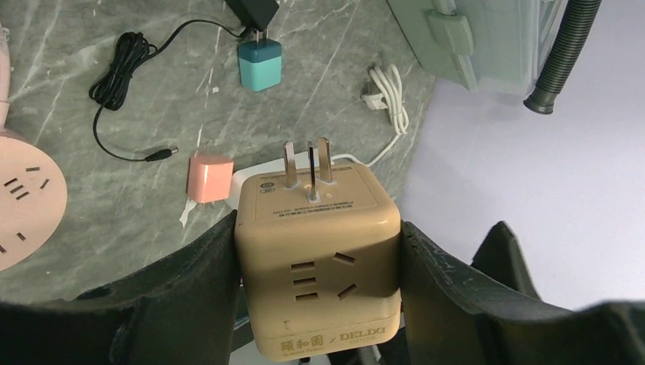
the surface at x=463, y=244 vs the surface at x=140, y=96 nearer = The surface at x=140, y=96
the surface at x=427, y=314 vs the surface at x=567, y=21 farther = The surface at x=567, y=21
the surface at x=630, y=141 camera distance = 27.1 inches
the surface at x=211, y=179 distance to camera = 15.4 inches
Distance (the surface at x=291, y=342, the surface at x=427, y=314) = 2.6 inches
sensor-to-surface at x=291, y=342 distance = 5.4 inches
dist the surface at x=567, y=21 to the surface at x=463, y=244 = 20.2 inches
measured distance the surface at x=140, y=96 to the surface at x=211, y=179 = 4.0 inches
